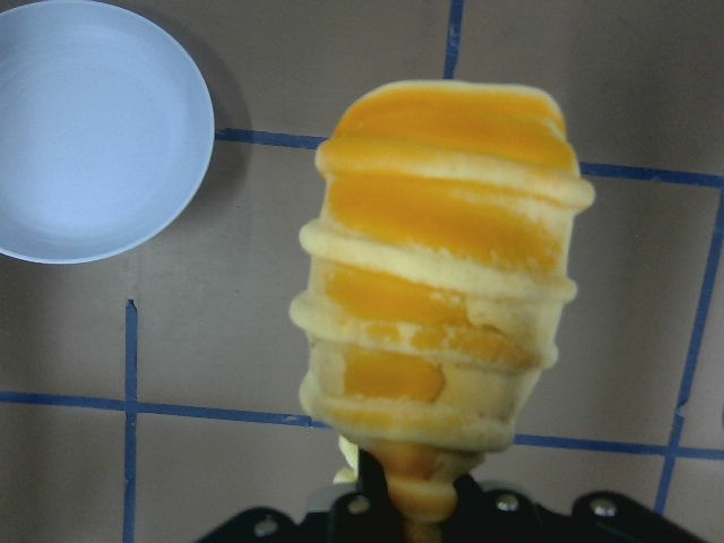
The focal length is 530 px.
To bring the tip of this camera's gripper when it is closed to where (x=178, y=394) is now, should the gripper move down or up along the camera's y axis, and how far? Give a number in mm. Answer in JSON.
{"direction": "down", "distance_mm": 47}

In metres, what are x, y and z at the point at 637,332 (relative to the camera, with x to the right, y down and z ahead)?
(0.235, 0.050, 0.450)

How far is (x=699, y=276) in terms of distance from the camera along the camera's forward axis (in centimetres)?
44.1

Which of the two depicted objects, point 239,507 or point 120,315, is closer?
point 120,315

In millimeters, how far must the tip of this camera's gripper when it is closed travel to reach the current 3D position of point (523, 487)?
369

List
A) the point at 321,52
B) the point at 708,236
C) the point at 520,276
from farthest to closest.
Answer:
the point at 708,236
the point at 321,52
the point at 520,276

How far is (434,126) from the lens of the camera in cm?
11.2

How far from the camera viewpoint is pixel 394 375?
108 mm

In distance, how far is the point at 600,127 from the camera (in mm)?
416

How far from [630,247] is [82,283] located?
1.494 feet

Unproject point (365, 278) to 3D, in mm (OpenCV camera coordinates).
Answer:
(1, 1, 110)

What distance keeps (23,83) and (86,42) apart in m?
0.060

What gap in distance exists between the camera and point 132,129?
40.8cm

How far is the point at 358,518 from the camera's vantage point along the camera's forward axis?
0.107 m

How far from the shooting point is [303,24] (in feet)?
1.311

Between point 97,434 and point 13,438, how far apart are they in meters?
0.075

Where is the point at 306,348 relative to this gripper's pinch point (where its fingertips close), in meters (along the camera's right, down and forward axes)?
(-0.061, 0.007, 0.288)

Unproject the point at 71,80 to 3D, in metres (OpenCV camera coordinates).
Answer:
(-0.223, -0.147, 0.400)

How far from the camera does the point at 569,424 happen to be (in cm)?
46.5

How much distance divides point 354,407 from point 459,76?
0.357m

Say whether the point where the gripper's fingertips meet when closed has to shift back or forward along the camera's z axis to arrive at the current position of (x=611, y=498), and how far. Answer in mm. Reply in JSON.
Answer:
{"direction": "back", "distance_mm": 51}

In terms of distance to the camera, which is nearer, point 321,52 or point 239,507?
point 321,52

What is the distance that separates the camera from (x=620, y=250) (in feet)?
1.430

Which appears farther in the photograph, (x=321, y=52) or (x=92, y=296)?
(x=92, y=296)

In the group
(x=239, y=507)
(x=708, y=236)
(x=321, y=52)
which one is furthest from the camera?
(x=239, y=507)

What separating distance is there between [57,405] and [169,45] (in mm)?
315

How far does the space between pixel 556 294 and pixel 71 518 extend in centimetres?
52.5
